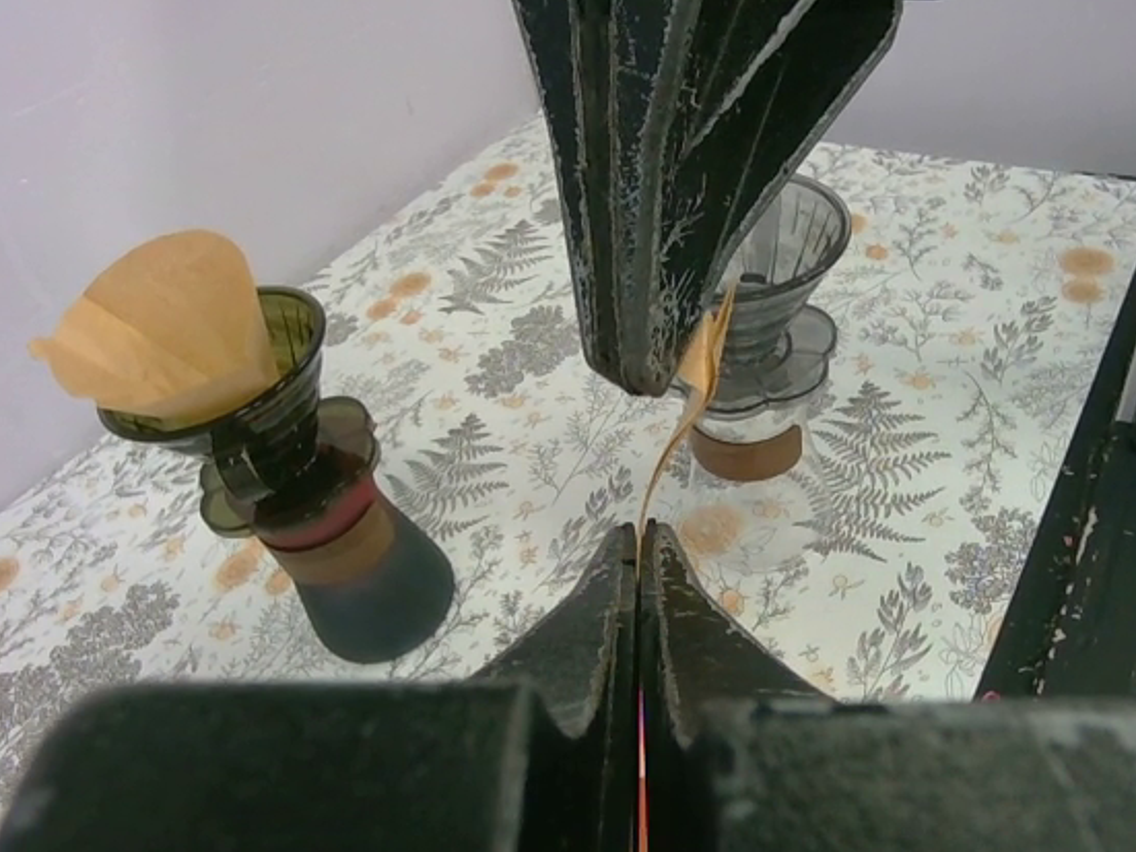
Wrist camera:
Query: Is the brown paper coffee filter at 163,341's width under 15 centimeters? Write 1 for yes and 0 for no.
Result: 1
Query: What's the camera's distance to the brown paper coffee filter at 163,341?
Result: 0.337 meters.
